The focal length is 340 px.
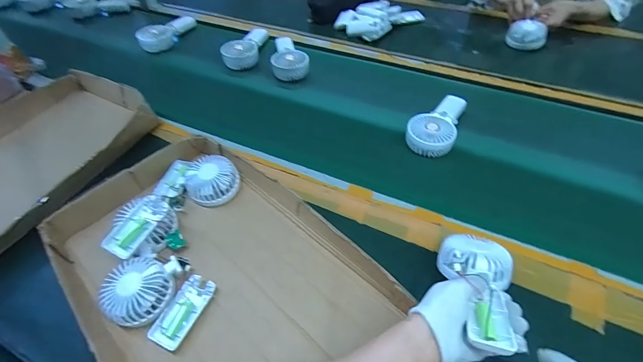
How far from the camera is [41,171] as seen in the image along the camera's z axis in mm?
808

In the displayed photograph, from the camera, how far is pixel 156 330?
0.440 metres

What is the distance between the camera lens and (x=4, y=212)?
2.486 feet

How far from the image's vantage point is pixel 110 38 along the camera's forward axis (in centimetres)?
115.6

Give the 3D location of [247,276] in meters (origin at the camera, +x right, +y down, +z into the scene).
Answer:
(-0.111, 0.143, 0.502)

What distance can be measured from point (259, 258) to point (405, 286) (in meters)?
0.220

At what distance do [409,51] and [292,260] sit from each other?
79.4 centimetres

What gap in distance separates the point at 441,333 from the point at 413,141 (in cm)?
37.6

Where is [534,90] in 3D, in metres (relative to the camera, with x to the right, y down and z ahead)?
(0.481, -0.205, 0.760)

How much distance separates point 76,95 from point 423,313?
2.876 ft

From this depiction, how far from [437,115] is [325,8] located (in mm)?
539

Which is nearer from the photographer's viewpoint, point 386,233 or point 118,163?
point 386,233

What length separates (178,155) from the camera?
2.060 ft

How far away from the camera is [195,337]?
450 millimetres

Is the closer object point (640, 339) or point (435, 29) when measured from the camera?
point (640, 339)

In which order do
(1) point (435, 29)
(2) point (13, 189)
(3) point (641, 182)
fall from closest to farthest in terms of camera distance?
(3) point (641, 182) → (2) point (13, 189) → (1) point (435, 29)

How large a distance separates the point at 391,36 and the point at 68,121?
88.8 centimetres

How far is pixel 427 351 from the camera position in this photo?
332mm

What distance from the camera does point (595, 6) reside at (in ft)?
2.925

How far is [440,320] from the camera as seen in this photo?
33.8cm

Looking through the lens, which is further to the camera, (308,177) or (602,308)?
(308,177)

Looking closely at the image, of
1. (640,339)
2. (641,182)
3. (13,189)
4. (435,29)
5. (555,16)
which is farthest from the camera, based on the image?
(435,29)

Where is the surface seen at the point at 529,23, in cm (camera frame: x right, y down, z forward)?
(52.1, -39.5, 84.2)
